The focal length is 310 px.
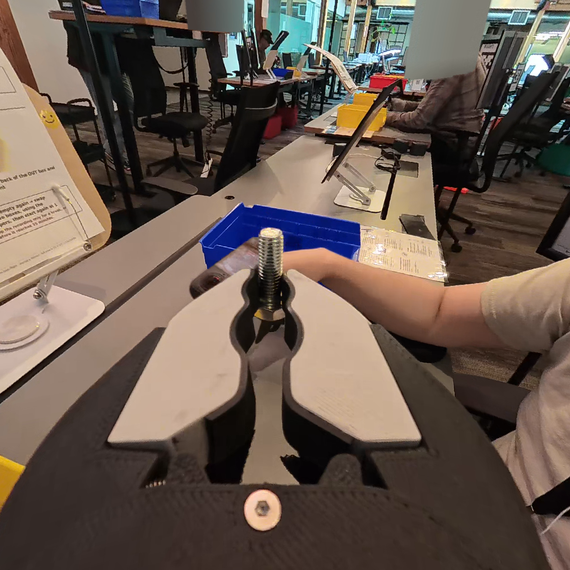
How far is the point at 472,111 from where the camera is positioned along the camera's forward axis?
74.53 inches

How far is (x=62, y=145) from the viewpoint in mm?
449

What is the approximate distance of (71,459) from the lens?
58 millimetres

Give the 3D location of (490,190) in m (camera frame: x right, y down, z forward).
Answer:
(2.216, -1.017, 3.492)

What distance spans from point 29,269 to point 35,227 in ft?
0.192

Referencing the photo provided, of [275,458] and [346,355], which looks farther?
[275,458]

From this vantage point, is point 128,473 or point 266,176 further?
point 266,176

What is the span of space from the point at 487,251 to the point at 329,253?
2418mm

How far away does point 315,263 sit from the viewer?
1.392ft

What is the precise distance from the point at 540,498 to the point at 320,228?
55.6cm

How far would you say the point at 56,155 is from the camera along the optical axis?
1.440 feet

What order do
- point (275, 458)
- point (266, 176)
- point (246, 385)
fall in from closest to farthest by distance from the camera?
point (246, 385), point (275, 458), point (266, 176)

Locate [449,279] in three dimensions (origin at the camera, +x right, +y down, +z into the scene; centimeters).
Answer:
(104.6, -2.9, 202.9)

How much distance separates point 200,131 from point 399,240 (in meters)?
2.961

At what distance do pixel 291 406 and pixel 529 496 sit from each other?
48.5cm

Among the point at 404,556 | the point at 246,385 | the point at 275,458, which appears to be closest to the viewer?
the point at 404,556

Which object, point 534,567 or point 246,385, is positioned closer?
point 534,567

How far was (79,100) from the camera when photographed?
208.4 cm

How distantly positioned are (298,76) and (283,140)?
48.75 inches

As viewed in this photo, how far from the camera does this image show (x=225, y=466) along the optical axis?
35.6cm

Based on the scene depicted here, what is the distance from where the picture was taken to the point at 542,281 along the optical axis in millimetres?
406

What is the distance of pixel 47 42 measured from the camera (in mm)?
4092

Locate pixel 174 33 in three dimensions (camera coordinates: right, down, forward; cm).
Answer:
(-83.7, -188.1, 235.5)
